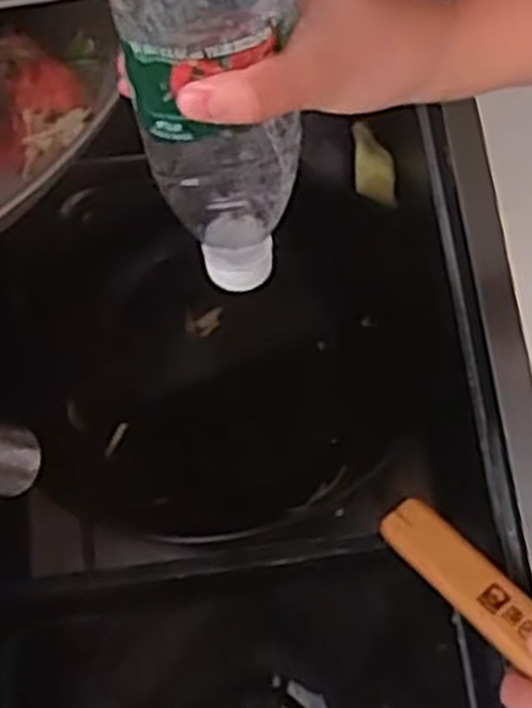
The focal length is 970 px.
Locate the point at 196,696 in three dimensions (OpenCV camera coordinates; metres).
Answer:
(-0.047, 0.235, 0.673)

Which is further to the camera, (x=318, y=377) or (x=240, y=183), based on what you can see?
(x=318, y=377)

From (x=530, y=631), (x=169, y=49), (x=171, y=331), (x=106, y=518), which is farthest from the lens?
(x=171, y=331)

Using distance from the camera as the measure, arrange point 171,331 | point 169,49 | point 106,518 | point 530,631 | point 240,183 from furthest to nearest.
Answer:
point 171,331
point 106,518
point 530,631
point 240,183
point 169,49

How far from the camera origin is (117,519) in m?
0.700

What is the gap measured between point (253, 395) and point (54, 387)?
15.5 cm

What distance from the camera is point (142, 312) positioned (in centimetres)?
82.2

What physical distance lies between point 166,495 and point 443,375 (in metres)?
0.223

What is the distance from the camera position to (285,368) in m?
0.786

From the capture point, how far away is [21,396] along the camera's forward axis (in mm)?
770

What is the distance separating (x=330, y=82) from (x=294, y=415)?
40.9cm

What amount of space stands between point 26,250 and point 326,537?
14.70 inches

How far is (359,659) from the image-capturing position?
65.1 centimetres

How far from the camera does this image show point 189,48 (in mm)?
345

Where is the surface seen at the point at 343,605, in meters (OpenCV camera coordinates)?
(0.053, 0.171, 0.658)

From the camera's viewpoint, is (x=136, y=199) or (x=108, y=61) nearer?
(x=108, y=61)

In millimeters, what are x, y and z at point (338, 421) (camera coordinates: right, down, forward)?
(55, 51, 735)

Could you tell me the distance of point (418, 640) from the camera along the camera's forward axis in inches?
25.82

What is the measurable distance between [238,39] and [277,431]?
42.9 cm

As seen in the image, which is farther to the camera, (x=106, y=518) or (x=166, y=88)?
(x=106, y=518)

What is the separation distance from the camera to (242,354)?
31.73 inches

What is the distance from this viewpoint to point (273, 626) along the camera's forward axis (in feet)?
2.138

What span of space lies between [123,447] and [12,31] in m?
0.307
